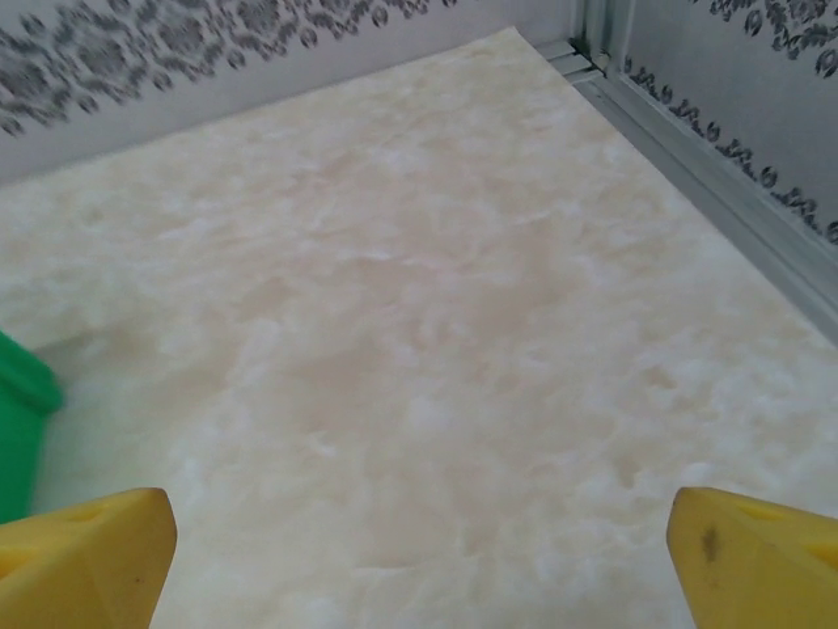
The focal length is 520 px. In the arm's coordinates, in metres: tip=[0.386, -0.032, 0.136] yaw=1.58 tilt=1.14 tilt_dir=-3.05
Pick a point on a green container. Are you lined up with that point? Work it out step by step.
Green container: pixel (30, 393)
Going straight down, the gripper lands at: (479, 624)
Error right in the image ≈ -0.215 m
Error up in the image ≈ 0.103 m
Image right, in the arm's axes = (cos(yaw), sin(yaw)) = (cos(1.58), sin(1.58)) = (-0.009, 1.000)
Image up, in the arm's axes = (-sin(yaw), cos(yaw)) = (-1.000, -0.009)
Move = error right × image right + error up × image up = -0.215 × (-0.009, 1.000) + 0.103 × (-1.000, -0.009) = (-0.101, -0.216) m
Target = tip + move = (0.386, -0.032) + (-0.101, -0.216) = (0.285, -0.248) m
Length of the move = √((-0.101)² + (-0.216)²) = 0.238 m
Lined up (within 0.02 m)? 0.238 ≥ 0.02, so no
